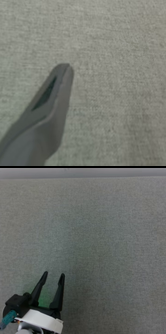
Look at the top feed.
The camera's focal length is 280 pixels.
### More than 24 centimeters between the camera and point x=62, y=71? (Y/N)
N

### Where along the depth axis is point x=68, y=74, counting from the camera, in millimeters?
Depth: 99 millimeters.

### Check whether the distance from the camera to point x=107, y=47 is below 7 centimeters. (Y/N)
N

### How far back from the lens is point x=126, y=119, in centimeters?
It's about 12.4 centimeters away.

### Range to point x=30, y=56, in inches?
I'd say 5.2 inches.

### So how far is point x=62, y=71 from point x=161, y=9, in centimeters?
I'd say 10.9 centimeters.

